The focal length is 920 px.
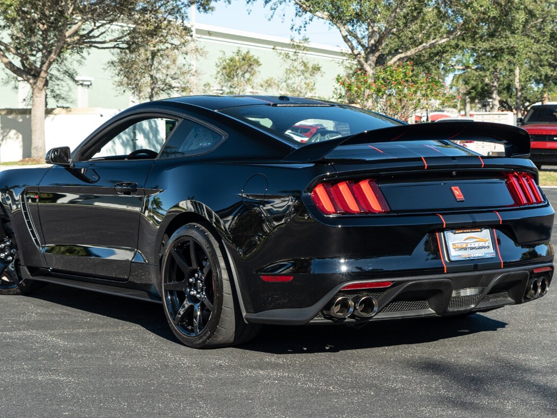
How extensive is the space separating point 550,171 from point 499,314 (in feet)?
74.7

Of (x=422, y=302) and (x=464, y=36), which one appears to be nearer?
(x=422, y=302)

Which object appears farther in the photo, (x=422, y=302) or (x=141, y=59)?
(x=141, y=59)

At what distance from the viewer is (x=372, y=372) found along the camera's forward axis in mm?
4958

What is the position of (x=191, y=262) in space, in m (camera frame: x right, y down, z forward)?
(-0.52, 0.32, 5.48)

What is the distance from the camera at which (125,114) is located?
20.7ft

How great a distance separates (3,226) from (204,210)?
2586 millimetres

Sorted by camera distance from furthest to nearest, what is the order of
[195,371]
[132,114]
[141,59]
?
[141,59], [132,114], [195,371]

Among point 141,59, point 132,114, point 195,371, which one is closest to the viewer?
point 195,371

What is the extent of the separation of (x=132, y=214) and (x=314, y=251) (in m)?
1.58

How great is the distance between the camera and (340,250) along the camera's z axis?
4767 mm

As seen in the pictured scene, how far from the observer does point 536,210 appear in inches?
216

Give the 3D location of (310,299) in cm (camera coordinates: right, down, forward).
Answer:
(17, 47, 483)

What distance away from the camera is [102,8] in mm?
34217

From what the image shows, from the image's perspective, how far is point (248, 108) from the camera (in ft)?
19.1

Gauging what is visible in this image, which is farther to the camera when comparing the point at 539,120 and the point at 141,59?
the point at 141,59

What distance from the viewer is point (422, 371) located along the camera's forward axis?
4.98m

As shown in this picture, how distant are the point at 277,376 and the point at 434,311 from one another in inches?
36.4

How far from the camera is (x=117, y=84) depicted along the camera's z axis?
47.6m

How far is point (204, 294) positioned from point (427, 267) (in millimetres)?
1347

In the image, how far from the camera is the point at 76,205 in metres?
6.39

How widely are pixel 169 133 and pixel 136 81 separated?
41.2m

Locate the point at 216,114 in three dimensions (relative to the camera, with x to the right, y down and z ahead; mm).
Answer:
(-382, -583, 5686)
